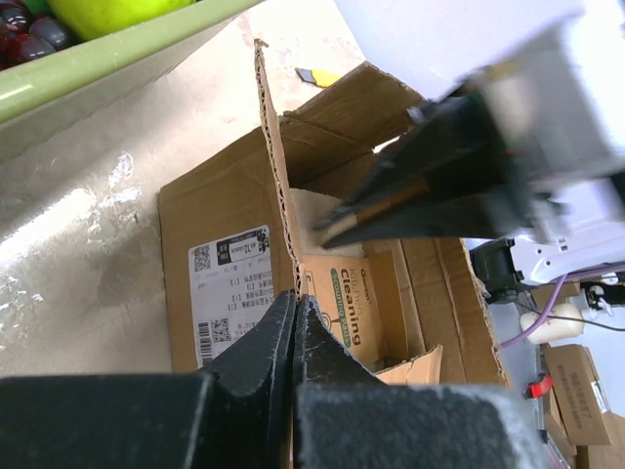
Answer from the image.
Input: What's farther from the viewpoint: the box at (587, 415) or the white label at (229, 268)?
Output: box
Input: Teleop here, how wide is the box at (587, 415) so I can set the jaws, in inches? Number only.
Output: 4.9
